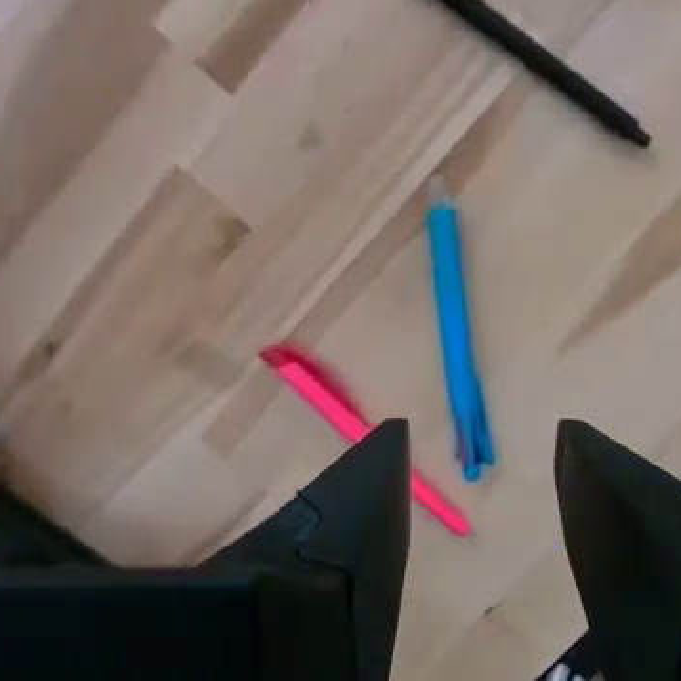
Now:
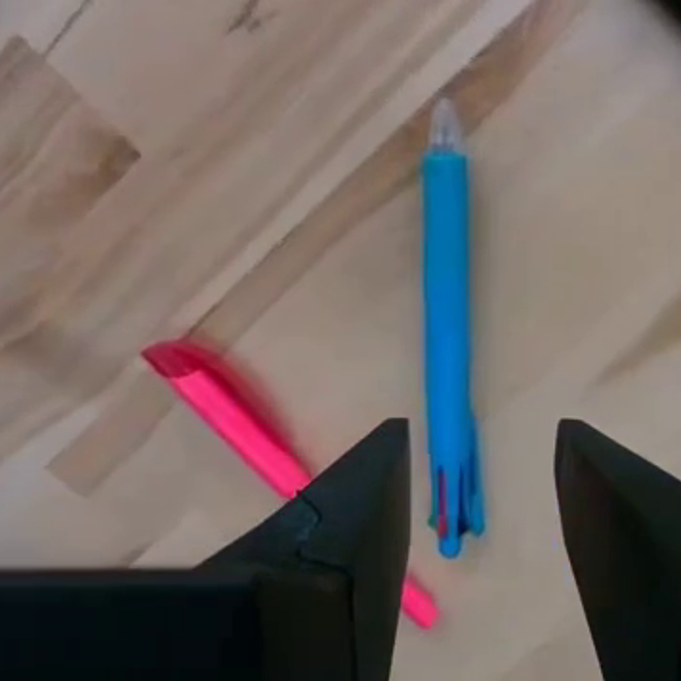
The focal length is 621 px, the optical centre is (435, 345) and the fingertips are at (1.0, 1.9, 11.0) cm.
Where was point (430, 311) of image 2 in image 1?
[441, 311]
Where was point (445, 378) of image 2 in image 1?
[456, 355]
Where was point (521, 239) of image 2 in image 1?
[497, 259]
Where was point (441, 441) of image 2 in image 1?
[457, 400]
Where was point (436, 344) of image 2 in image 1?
[448, 332]
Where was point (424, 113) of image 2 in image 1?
[425, 185]
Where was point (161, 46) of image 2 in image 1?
[260, 162]
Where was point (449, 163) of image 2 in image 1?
[443, 215]
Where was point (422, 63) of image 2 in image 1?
[421, 155]
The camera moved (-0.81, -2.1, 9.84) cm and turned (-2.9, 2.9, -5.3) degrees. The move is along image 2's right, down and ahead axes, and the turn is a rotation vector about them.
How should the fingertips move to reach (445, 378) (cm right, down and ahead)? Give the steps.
Same point in image 1: (456, 355)
Lens distortion: small
Without the rotation = (456, 355) rotated by (2.9, -2.9, 5.3) degrees = (425, 324)
Disparity in y = 324 - 378 = -54 px
Pixels from centre = 324 - 345 = -21 px
Depth = (focal length * move down - pixels from centre * move ahead) / disparity = (621 * (-2.1) - (-21) * 9.84) / (-54) = (-1304.1 - (-206.64)) / (-54) = -1097.46 / (-54) = 20.3 cm
Right of the camera = (x - centre x) * depth / focal length = (445 - 435) * 20.3 / 621 = 0.3 cm
Down from the camera = (y - centre y) * depth / focal length = (378 - 345) * 20.3 / 621 = 1.1 cm
From the fingertips = (right, down, depth) - fingertips = (0.3, 1.1, 20.3) - (1.0, 1.9, 11.0) = (-0.7, -0.8, 9.3) cm
Is that point where the fingertips would close? no
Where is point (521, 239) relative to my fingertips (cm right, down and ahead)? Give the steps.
Same point in image 1: (497, 259)
Lens distortion: small
Without the rotation = (497, 259) rotated by (2.9, -2.9, 5.3) degrees = (475, 232)
Disparity in x = 475 - 521 = -46 px
Pixels from centre = 475 - 435 = 40 px
Depth = (focal length * move right - pixels from centre * move ahead) / disparity = (621 * (-0.81) - 40 * 9.84) / (-46) = (-503.01 - 393.6) / (-46) = -896.61 / (-46) = 19.5 cm
Right of the camera = (x - centre x) * depth / focal length = (521 - 435) * 19.5 / 621 = 2.7 cm
Down from the camera = (y - centre y) * depth / focal length = (239 - 345) * 19.5 / 621 = -3.3 cm
From the fingertips = (right, down, depth) - fingertips = (2.7, -3.3, 19.5) - (1.0, 1.9, 11.0) = (1.7, -5.2, 8.5) cm
Is that point where the fingertips would close? no
